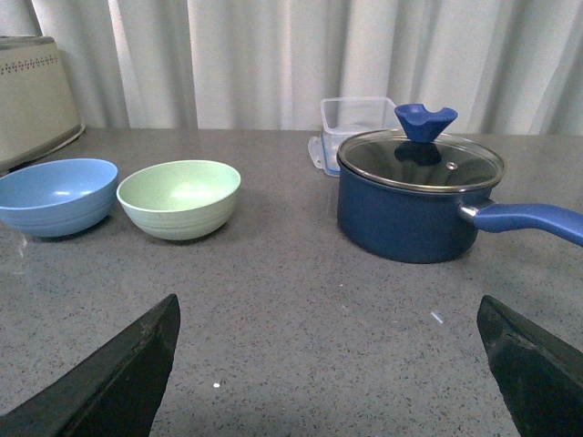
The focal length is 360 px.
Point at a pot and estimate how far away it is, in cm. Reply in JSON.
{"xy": [415, 204], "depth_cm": 32.8}
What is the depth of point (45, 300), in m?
0.322
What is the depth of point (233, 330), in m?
0.293
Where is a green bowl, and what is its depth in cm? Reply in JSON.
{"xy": [178, 199], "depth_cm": 45.8}
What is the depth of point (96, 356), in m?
0.073
